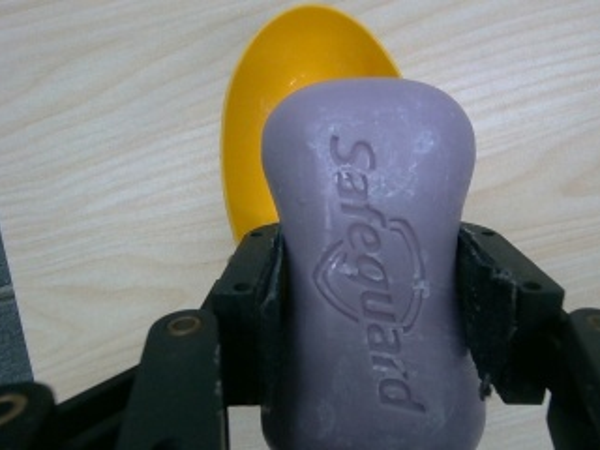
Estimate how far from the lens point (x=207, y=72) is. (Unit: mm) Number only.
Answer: 214
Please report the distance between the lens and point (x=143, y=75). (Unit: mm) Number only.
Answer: 217
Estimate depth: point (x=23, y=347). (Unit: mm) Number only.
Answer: 876
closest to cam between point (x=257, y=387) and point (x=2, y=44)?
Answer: point (x=257, y=387)
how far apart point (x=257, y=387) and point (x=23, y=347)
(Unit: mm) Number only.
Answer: 998
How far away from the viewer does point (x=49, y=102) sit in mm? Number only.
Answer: 220
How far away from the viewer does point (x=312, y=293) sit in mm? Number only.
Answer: 81
